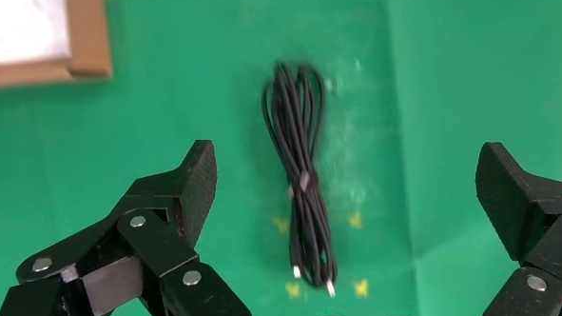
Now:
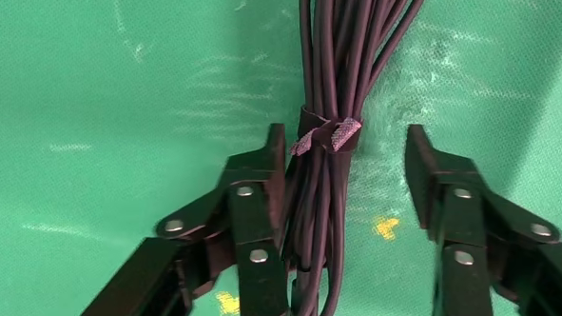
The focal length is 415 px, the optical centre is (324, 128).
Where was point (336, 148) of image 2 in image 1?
[303, 189]
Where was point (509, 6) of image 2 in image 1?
[364, 93]
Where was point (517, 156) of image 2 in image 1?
[403, 163]
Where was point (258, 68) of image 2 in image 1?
[258, 164]
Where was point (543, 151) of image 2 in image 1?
[416, 156]
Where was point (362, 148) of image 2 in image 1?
[323, 186]
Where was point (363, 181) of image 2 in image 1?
[330, 202]
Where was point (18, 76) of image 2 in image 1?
hidden
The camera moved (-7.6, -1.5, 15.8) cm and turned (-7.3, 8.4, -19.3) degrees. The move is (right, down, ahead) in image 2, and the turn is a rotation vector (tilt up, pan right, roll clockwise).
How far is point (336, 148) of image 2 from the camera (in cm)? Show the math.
In image 1: (303, 189)
Lens distortion: small
Corrected for the turn = (303, 189) rotated by (7.3, -8.4, 19.3) degrees = (232, 117)
Parallax in x = 232 - 336 = -104 px
Pixels from centre = 232 - 324 = -92 px
Depth = (focal length * move right - pixels from centre * move ahead) / parallax = (415 * (-7.6) - (-92) * 15.8) / (-104) = (-3154 - (-1453.6)) / (-104) = -1700.4 / (-104) = 16.4 cm
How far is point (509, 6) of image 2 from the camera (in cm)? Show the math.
In image 1: (364, 93)
Lens distortion: small
Corrected for the turn = (364, 93) rotated by (7.3, -8.4, 19.3) degrees = (323, 45)
Parallax in x = 323 - 509 = -186 px
Pixels from centre = 323 - 324 = -1 px
Depth = (focal length * move right - pixels from centre * move ahead) / parallax = (415 * (-7.6) - (-1) * 15.8) / (-186) = (-3154 - (-15.8)) / (-186) = -3138.2 / (-186) = 16.9 cm
